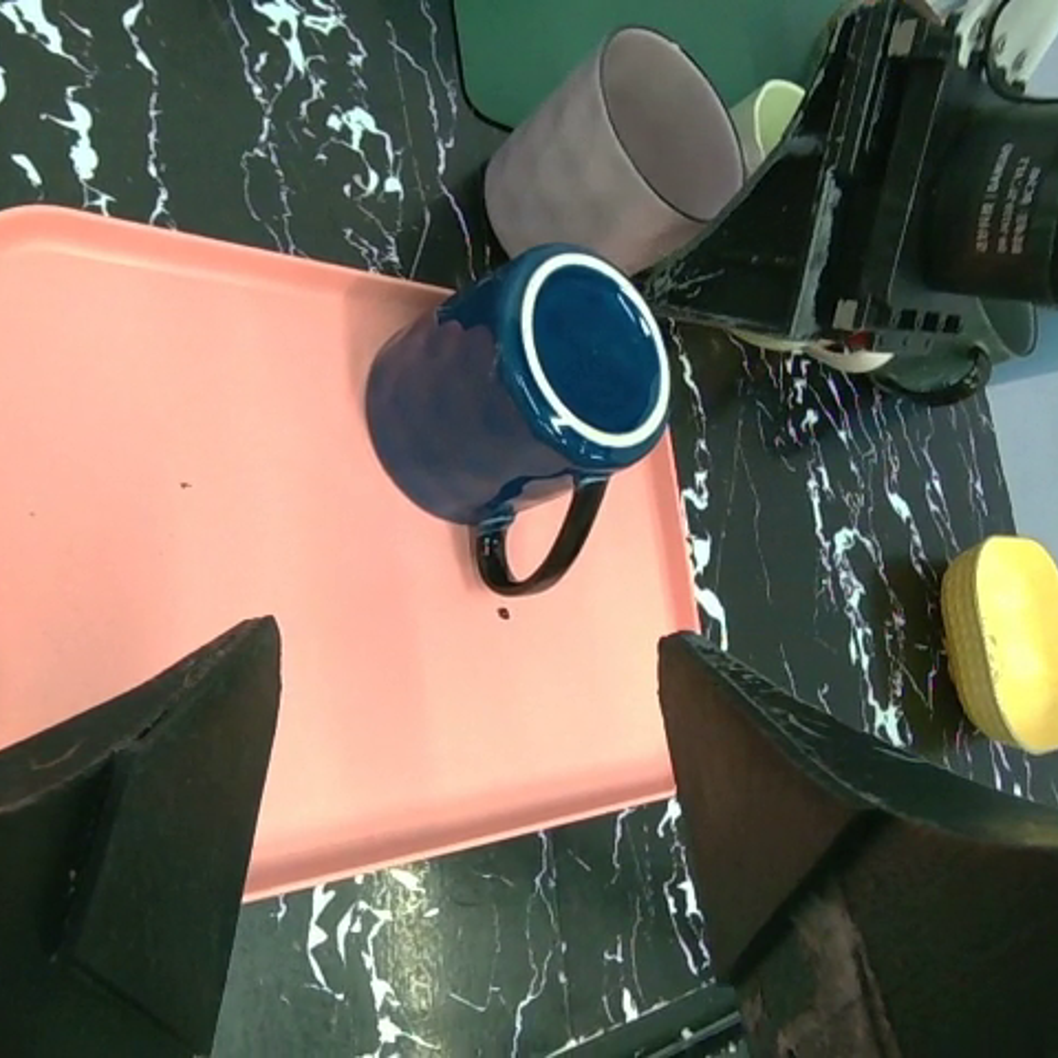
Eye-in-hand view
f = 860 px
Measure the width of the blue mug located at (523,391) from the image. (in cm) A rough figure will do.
11 cm

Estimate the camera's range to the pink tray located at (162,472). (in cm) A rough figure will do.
28 cm

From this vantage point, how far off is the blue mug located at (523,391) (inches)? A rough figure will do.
11 in

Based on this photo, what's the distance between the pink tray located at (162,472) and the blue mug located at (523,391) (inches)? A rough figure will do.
5 in

